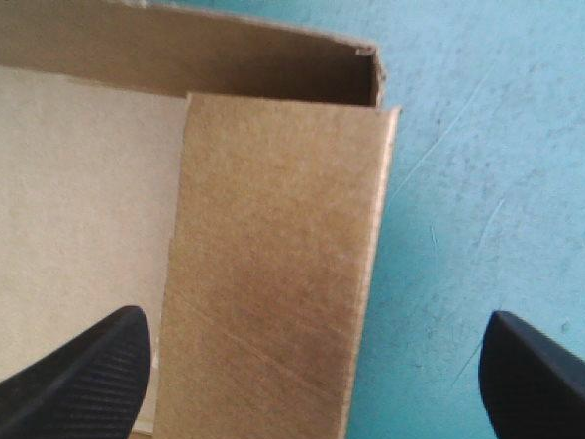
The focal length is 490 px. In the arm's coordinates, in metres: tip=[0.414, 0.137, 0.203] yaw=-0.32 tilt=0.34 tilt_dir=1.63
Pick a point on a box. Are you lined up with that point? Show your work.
Box: pixel (163, 197)
Going straight down, the gripper lands at: (344, 266)
Offset right in the image ≈ -0.095 m
Offset up in the image ≈ 0.033 m
Image right, in the arm's axes = (cos(yaw), sin(yaw)) = (cos(-0.32), sin(-0.32)) = (0.949, -0.315)
Image up, in the arm's axes = (-sin(yaw), cos(yaw)) = (0.315, 0.949)
Move = offset right * image right + offset up * image up = -0.095 * (0.949, -0.315) + 0.033 * (0.315, 0.949) = (-0.080, 0.061) m
New position = tip + move = (0.414, 0.137) + (-0.080, 0.061) = (0.334, 0.198) m
Length of the move = sqrt((-0.080)^2 + 0.061^2) = 0.101 m
Lined up (within 0.02 m)? 0.101 >= 0.02, so no
